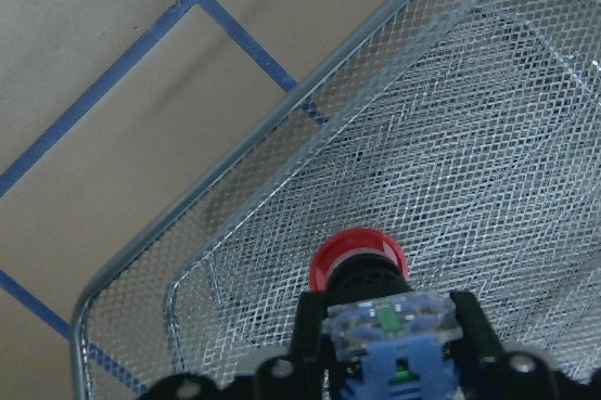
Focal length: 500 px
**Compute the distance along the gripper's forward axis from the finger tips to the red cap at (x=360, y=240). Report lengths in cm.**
3.8 centimeters

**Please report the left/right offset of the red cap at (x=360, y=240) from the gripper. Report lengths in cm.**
Left by 0.7 centimeters

